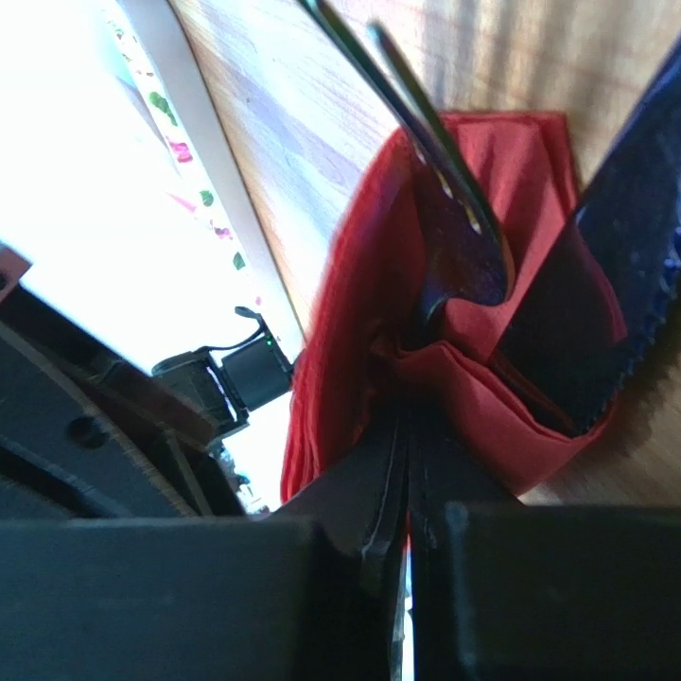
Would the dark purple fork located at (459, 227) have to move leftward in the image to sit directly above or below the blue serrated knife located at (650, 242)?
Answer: no
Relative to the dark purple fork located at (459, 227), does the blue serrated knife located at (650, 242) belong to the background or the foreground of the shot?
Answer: the foreground
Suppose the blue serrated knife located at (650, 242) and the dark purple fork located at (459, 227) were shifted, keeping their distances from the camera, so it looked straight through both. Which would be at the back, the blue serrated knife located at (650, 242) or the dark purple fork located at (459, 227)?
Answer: the dark purple fork
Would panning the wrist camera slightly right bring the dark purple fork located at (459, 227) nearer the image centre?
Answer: yes
